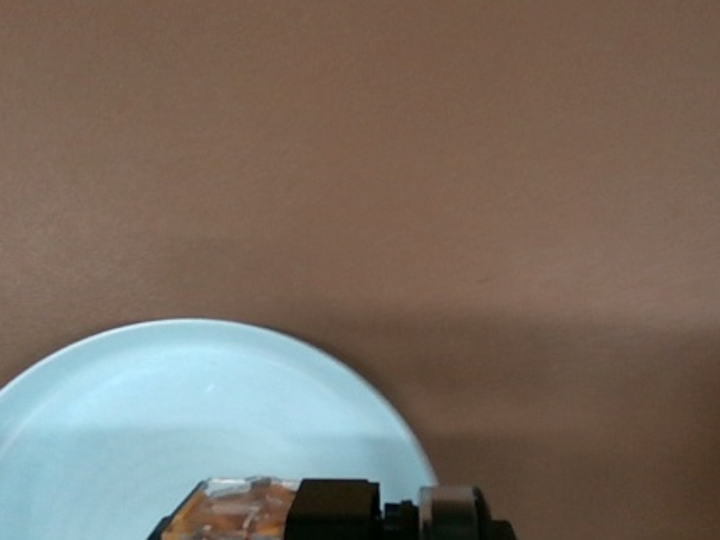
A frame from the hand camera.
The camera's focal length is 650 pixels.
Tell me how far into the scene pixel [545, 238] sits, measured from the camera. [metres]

0.27 m.

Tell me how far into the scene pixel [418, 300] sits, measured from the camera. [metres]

0.26 m.

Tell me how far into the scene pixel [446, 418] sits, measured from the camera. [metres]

0.26 m.

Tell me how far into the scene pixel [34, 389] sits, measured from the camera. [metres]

0.23 m.

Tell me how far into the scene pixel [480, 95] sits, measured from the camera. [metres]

0.27 m.

